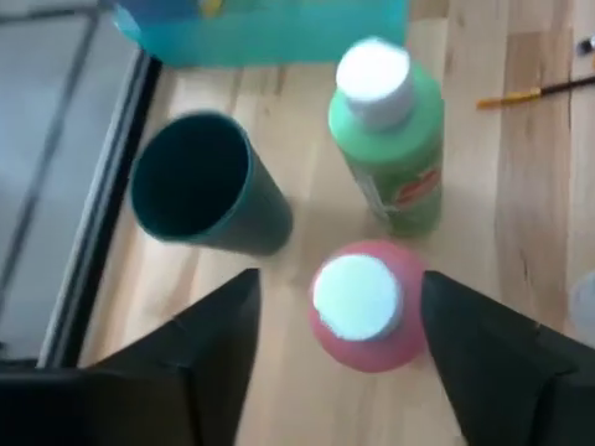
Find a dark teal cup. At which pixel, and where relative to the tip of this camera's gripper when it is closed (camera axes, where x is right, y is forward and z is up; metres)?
(197,186), offset (-0.083, 0.178, 0.046)

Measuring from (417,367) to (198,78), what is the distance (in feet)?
1.07

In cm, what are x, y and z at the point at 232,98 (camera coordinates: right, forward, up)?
(-6.1, 37.9, 11.7)

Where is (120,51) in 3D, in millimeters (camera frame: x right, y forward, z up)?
(-755, 1730, 736)

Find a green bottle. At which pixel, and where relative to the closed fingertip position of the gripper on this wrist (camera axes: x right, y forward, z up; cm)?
(388, 136), offset (2.5, 5.5, 5.6)

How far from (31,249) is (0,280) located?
18.0 cm

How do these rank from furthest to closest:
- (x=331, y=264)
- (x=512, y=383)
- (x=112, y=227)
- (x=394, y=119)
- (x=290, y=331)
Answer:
1. (x=112, y=227)
2. (x=290, y=331)
3. (x=394, y=119)
4. (x=331, y=264)
5. (x=512, y=383)

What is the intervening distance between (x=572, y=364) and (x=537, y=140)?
10.44 inches

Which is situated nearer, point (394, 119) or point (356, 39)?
point (394, 119)

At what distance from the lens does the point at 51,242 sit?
5.129 ft

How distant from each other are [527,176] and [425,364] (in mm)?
147

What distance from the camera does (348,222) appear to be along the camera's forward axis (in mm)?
307

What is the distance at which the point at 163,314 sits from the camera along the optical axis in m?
0.34

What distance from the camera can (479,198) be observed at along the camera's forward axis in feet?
0.92

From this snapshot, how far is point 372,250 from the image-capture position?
152mm

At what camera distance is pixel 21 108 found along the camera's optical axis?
1.85 m

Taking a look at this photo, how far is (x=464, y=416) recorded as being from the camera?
3.25 inches

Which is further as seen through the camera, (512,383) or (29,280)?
(29,280)

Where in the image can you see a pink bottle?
[363,333]

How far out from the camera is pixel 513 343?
0.07 meters
